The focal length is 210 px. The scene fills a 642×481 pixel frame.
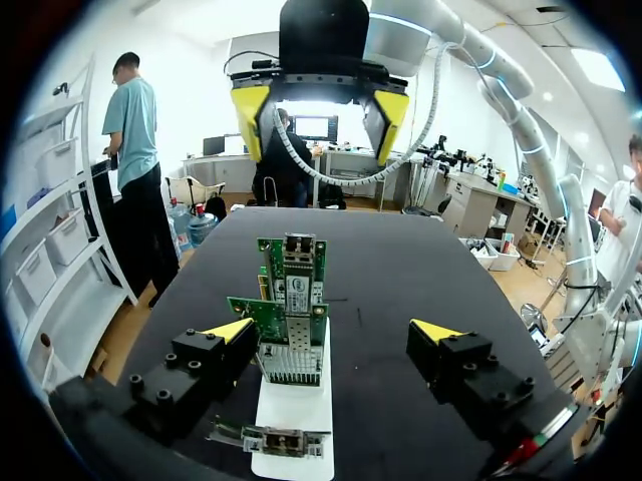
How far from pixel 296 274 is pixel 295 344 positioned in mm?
58

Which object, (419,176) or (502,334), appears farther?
(419,176)

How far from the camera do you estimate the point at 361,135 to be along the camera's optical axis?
8.402 feet

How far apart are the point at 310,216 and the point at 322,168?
7.045 feet

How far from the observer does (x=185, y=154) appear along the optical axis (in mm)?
2057

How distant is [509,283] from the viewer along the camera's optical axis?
1495mm

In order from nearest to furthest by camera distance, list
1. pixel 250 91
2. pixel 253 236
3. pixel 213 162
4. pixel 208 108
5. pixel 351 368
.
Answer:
pixel 250 91 < pixel 351 368 < pixel 253 236 < pixel 208 108 < pixel 213 162

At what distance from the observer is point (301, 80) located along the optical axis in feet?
0.41

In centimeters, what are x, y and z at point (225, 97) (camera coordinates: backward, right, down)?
(-217.5, -150.3, -209.8)

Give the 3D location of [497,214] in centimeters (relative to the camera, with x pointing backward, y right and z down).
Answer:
(-171.0, 175.5, -32.0)

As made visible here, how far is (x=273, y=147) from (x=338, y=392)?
5.635 feet

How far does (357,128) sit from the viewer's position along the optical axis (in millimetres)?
2517

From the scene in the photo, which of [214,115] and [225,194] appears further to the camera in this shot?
[225,194]

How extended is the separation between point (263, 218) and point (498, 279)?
6.873 ft

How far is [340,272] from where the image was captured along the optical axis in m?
0.39

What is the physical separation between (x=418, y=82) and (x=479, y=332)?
311.9 centimetres

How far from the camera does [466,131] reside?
2.28m

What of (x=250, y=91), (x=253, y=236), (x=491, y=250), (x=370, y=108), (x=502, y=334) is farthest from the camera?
(x=491, y=250)

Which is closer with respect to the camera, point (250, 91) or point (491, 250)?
point (250, 91)

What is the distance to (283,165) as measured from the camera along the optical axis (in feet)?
5.30

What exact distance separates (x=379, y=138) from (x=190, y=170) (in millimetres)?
3027

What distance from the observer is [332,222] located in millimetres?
566

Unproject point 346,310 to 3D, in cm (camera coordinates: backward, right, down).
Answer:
(-31.4, 2.4, 10.0)
